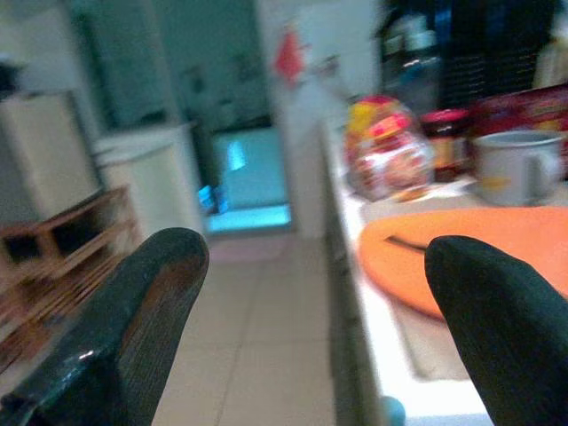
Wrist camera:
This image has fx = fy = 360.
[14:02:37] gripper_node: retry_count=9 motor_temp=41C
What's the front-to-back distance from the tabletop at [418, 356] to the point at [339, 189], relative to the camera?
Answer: It's 16.0 in farther away.
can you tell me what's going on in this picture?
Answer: it's a blurry view of a kitchen-like room seen between two dark gripper fingers, with a cluttered counter on the right and a tiled floor leading to a doorway.
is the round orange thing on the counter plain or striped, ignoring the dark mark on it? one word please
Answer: plain
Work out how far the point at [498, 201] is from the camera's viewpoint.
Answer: Estimated at 17.9 in.
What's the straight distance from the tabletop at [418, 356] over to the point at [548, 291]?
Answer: They're about 7.7 in apart.
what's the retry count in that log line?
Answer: the retry count is 9.
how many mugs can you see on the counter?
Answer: just one
